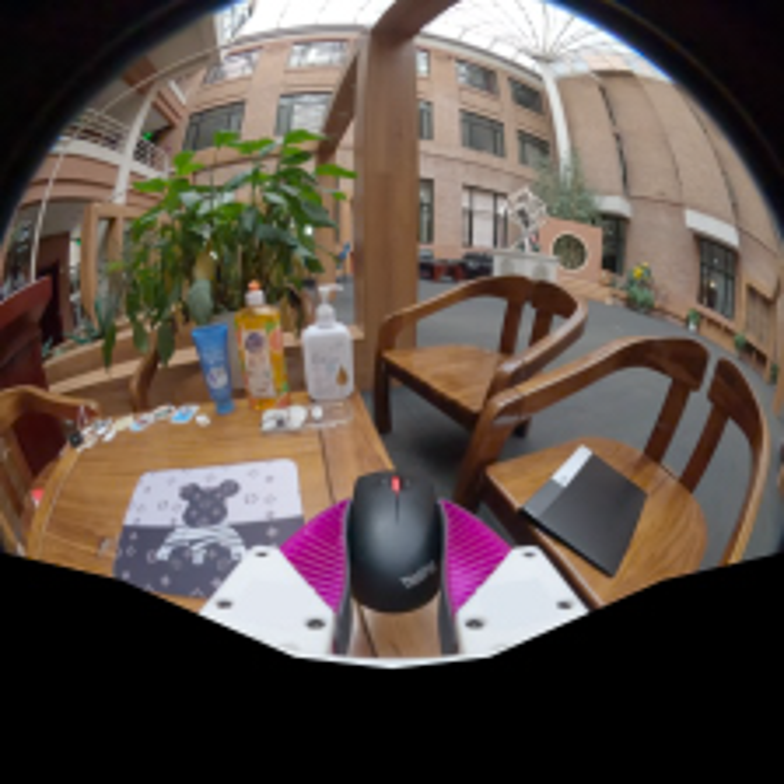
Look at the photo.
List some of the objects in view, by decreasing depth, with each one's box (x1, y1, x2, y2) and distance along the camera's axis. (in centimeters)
- wooden chair: [374, 276, 588, 434]; 101.8 cm
- white pump bottle: [301, 284, 354, 402]; 50.4 cm
- black folder: [522, 455, 648, 578]; 46.6 cm
- yellow soap bottle: [234, 280, 290, 410]; 45.9 cm
- blue tube: [192, 322, 234, 413]; 45.2 cm
- bear print mouse pad: [112, 458, 304, 598]; 26.2 cm

